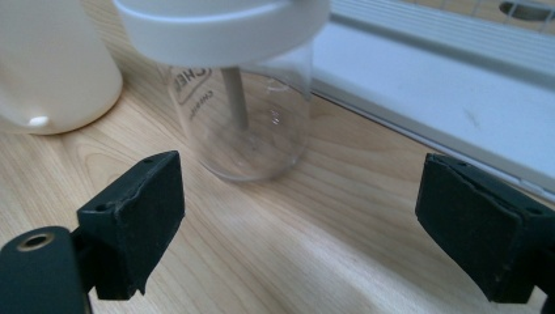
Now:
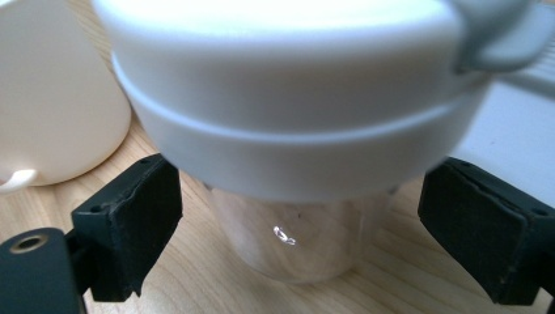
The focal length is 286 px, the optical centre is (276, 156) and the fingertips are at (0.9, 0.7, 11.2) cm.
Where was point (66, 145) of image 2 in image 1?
[71, 99]
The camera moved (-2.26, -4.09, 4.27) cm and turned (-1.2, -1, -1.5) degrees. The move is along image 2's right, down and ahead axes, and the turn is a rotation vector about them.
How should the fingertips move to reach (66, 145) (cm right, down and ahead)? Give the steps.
Same point in image 1: (71, 99)
Lens distortion: small
With the camera's turn undone = (71, 99) rotated by (1.2, 1, 1.5) degrees = (79, 88)
Shift in y = 88 − 145 = -57 px
Pixels from centre = 88 − 156 = -68 px
Depth = (focal length × move down − pixels from centre × move ahead) / shift = (286 × (-4.09) − (-68) × 4.27) / (-57) = (-1169.74 − (-290.36)) / (-57) = -879.38 / (-57) = 15.4 cm
Right of the camera ≈ -11.5 cm
Down from the camera ≈ -0.6 cm
From the fingertips = (right, down, depth) − fingertips = (-11.5, -0.6, 15.4) − (0.9, 0.7, 11.2) = (-12.4, -1.3, 4.2) cm
Would the fingertips close on that exact spot? no
